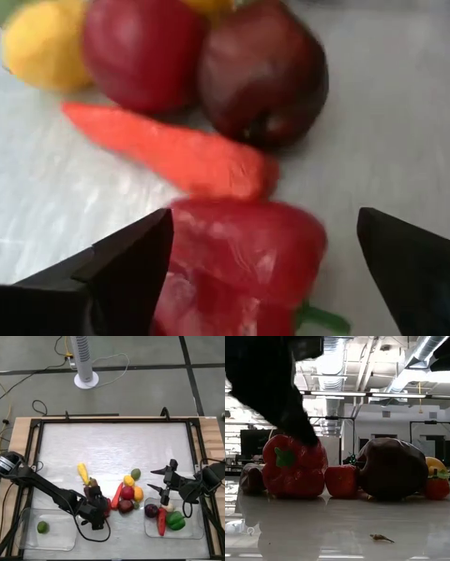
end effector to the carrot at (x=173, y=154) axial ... 2 inches.
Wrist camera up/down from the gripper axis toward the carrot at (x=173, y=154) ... Up.
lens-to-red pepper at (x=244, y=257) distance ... 4 inches.
